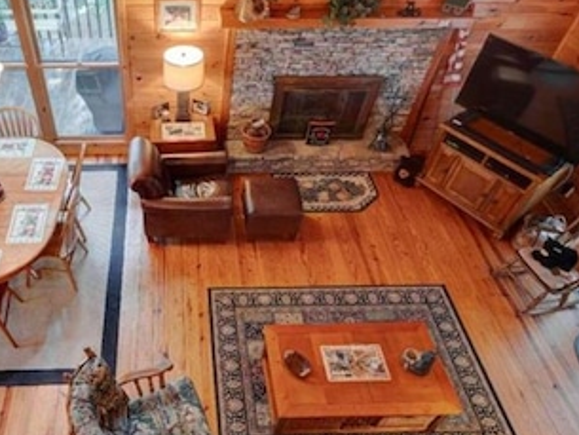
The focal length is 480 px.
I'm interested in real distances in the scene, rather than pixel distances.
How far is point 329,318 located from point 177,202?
165 cm

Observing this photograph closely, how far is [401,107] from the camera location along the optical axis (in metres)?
5.64

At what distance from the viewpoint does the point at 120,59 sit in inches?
184

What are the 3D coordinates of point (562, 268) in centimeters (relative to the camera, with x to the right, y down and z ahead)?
(221, 46, 477)

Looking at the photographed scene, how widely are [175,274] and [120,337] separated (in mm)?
812

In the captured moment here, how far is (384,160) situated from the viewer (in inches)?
224

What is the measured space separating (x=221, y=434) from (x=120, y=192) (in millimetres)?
2752

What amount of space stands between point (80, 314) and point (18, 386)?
773mm

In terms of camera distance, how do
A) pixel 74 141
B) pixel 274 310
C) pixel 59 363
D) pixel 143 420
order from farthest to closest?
pixel 74 141, pixel 274 310, pixel 59 363, pixel 143 420

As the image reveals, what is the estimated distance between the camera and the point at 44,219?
3387 millimetres

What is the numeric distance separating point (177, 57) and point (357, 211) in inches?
94.3

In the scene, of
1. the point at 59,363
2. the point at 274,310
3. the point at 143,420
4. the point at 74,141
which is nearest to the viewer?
the point at 143,420

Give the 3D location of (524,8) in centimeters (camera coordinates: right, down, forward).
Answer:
(204, -191, 523)

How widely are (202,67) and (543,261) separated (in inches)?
137

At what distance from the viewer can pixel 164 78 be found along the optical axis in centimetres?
458

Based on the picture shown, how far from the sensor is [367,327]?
3.70 metres

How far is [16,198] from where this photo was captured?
3478 millimetres

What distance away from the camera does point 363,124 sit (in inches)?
221

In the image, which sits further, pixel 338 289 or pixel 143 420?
pixel 338 289

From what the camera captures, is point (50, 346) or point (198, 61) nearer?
point (50, 346)

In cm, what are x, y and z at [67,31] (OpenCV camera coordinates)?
(-222, -186, 448)

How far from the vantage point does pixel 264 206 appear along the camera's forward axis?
14.9 ft

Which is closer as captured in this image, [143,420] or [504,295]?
[143,420]
